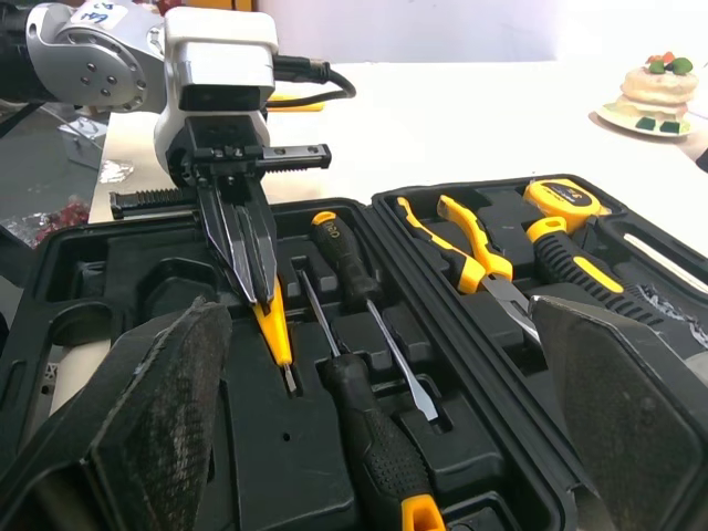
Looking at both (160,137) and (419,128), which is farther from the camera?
(419,128)

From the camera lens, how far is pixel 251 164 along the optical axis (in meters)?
0.231

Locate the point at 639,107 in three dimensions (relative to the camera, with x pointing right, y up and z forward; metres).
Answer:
(0.354, 0.198, 0.526)

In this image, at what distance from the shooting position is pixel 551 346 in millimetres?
91

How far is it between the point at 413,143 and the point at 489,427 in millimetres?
348

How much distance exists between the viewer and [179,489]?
68mm

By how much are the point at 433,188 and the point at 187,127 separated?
0.563 ft

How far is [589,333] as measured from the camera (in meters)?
0.077

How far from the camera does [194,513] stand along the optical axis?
0.073 meters

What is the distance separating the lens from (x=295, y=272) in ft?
0.833

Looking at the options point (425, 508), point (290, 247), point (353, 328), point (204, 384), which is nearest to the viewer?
point (204, 384)

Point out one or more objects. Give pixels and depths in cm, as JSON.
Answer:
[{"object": "small yellow screwdriver", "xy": [277, 339], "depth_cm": 20.2}]

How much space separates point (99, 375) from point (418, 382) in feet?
0.504

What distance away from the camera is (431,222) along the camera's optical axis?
313 mm

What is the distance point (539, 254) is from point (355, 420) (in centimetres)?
16.5

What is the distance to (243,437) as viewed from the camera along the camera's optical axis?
0.164m

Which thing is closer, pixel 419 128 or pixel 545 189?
pixel 545 189

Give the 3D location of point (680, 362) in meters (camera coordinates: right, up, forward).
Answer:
(0.048, -0.014, 0.063)
